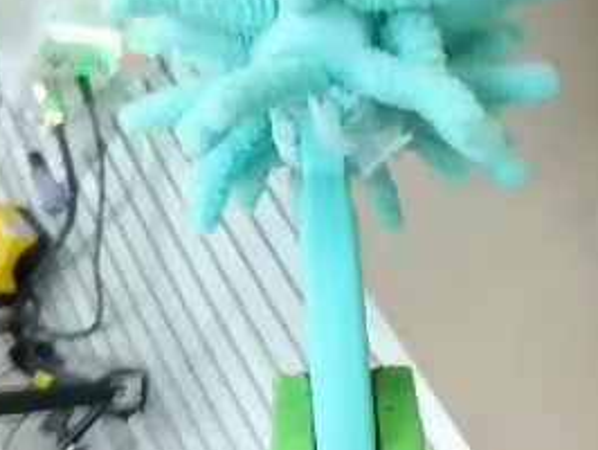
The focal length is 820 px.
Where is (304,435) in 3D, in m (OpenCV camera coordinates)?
(0.001, 0.033, 0.126)

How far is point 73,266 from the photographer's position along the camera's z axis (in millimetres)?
892

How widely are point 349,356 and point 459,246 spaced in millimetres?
374

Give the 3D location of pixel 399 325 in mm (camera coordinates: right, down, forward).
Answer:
(64, 64, 518)

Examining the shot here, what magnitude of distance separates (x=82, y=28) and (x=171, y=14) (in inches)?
27.06

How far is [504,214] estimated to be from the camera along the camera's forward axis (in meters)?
0.465

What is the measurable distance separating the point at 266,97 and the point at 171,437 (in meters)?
0.705

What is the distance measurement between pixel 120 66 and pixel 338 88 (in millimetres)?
709

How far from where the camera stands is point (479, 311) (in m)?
0.475

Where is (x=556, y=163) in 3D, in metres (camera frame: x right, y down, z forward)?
(0.143, -0.034, 0.441)

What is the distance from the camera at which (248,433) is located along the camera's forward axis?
0.716 m

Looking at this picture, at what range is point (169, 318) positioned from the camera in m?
0.794

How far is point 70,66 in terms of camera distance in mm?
787

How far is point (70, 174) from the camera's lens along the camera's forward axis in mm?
870

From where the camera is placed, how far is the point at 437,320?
498 millimetres

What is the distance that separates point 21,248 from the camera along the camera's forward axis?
904mm
